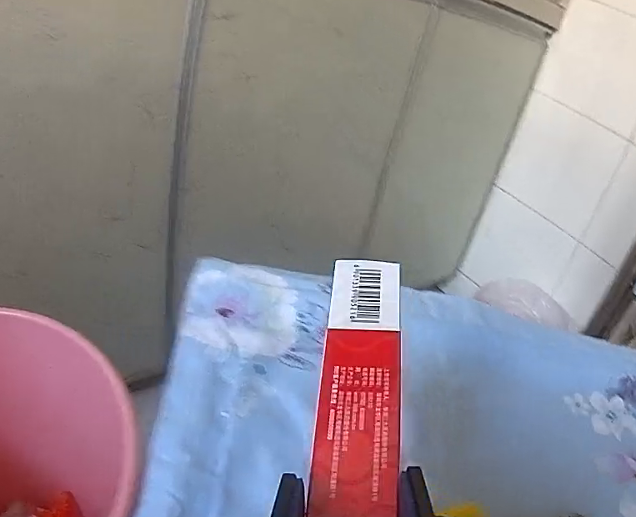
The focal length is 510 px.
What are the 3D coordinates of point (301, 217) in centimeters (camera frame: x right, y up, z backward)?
(-2.7, 6.7, -83.6)

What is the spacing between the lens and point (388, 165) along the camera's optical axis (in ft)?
2.93

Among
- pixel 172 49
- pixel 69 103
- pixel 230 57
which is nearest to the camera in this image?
pixel 69 103

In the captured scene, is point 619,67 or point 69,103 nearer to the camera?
point 69,103

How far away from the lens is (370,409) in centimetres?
13.3

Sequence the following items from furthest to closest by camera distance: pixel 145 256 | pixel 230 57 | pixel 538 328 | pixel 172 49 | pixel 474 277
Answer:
pixel 474 277 → pixel 145 256 → pixel 230 57 → pixel 172 49 → pixel 538 328

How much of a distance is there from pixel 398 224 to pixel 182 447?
81.7cm

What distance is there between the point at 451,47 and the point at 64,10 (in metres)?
0.61

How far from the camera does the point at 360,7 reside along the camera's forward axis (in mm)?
665

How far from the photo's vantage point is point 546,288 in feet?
3.54

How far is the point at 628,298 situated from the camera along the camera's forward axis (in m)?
0.56

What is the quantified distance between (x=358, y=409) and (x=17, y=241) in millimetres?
562

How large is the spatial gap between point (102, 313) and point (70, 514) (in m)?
0.37

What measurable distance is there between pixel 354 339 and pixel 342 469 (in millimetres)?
44

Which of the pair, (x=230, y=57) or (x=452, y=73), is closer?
(x=230, y=57)

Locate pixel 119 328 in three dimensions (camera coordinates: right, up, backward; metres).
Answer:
(-0.295, -0.095, -0.720)

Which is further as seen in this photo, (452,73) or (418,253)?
(418,253)

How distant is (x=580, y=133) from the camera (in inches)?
37.21

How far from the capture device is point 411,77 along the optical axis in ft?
2.63

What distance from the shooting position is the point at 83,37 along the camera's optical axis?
0.48 meters

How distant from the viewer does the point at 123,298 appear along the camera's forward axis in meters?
0.70

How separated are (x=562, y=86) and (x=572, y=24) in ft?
0.46

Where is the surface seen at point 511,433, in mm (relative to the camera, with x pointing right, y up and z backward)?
(125, -109, -300)
